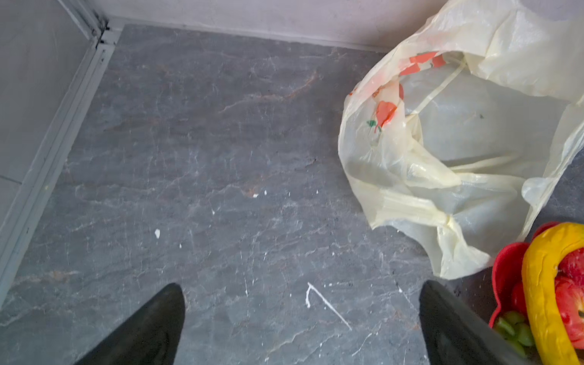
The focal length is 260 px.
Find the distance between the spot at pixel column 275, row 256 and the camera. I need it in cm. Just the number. 34.3
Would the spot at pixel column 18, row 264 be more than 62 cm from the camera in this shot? no
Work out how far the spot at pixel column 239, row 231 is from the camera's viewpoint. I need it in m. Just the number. 0.350
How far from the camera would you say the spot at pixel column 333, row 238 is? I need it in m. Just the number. 0.352
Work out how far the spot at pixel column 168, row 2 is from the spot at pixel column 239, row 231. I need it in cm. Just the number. 40.0
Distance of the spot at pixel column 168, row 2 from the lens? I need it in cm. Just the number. 43.9
